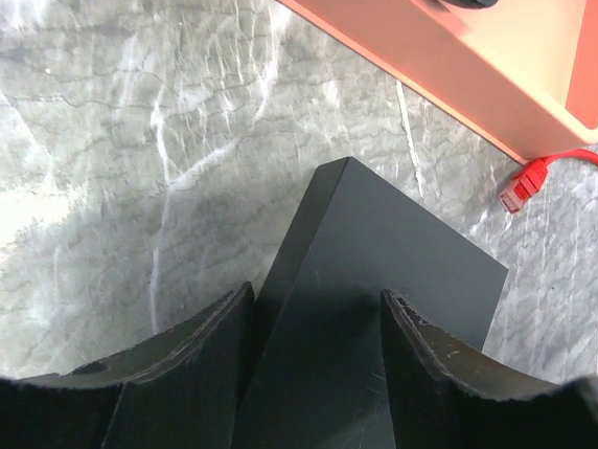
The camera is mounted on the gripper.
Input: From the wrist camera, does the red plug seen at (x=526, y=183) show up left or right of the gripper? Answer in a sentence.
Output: With the gripper as reference, the red plug seen at (x=526, y=183) sits to the right.
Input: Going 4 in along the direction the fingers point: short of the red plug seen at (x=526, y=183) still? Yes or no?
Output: No.
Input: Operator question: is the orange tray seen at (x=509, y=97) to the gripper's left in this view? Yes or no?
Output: No.
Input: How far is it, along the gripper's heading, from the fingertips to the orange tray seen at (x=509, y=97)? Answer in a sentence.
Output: The orange tray seen at (x=509, y=97) lies ahead of the gripper tips, along the gripper axis, by 8.8 cm.
